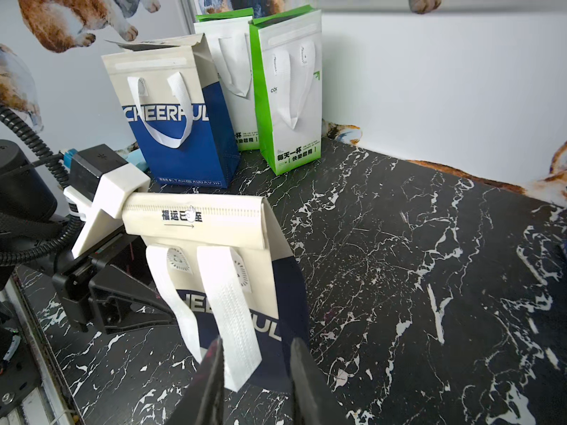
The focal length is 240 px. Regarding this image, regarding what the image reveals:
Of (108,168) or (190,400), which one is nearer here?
(190,400)

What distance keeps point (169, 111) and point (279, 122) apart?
0.699 ft

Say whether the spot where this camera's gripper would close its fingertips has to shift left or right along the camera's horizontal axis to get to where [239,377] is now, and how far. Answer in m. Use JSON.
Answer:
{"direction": "left", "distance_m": 0.020}

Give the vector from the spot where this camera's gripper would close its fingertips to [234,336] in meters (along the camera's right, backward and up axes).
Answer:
(-0.023, -0.060, -0.025)

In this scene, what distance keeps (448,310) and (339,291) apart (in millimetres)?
146

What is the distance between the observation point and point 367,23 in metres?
0.478

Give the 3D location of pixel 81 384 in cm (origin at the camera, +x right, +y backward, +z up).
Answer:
(-29.5, -31.4, -23.6)

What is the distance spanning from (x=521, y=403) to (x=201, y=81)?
1.937 feet

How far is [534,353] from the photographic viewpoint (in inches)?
12.75

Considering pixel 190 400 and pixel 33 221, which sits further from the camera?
pixel 33 221

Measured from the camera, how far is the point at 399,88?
0.514 metres

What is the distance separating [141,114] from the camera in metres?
0.428

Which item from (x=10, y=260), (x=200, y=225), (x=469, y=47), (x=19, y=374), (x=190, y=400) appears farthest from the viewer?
(x=469, y=47)

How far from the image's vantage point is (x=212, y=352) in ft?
0.277

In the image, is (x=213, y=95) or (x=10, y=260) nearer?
(x=10, y=260)

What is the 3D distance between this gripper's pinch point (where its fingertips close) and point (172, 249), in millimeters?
95

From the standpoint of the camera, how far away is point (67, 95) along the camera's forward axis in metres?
0.515

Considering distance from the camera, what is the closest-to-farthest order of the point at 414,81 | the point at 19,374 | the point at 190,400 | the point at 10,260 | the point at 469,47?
the point at 190,400
the point at 10,260
the point at 19,374
the point at 469,47
the point at 414,81

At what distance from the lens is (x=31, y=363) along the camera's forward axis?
32.7 centimetres

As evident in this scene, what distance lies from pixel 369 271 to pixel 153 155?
488 mm

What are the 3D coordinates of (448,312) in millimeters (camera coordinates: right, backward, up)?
(228, -357, -130)

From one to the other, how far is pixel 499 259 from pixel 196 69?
1.835ft

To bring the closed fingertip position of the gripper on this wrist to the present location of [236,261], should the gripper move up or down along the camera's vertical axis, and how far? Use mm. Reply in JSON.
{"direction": "up", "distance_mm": 23}

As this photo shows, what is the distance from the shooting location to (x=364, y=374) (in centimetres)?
31.3

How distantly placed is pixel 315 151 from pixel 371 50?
0.209 meters

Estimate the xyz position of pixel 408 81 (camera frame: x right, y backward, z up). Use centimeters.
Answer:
(24.1, -49.9, 24.0)

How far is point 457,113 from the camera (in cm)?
49.0
